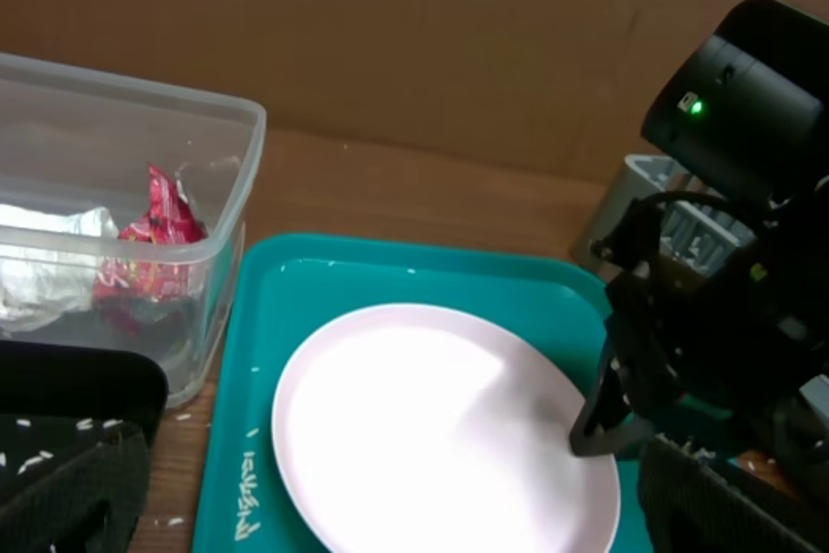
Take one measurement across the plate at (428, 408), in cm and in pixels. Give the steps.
True span ≈ 16.7 cm
Edges: (273, 428), (567, 428)
Span in pixels = 567 − 273 = 294 px
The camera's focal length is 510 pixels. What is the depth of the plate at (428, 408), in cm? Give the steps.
Depth = focal length × true span / span in pixels = 510 × 16.7 / 294 = 29.0 cm
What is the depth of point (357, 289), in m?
0.38
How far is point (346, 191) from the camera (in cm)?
50.2
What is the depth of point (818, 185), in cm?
19.1
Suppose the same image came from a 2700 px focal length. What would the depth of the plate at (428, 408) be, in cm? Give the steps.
Depth = focal length × true span / span in pixels = 2700 × 16.7 / 294 = 153.4 cm
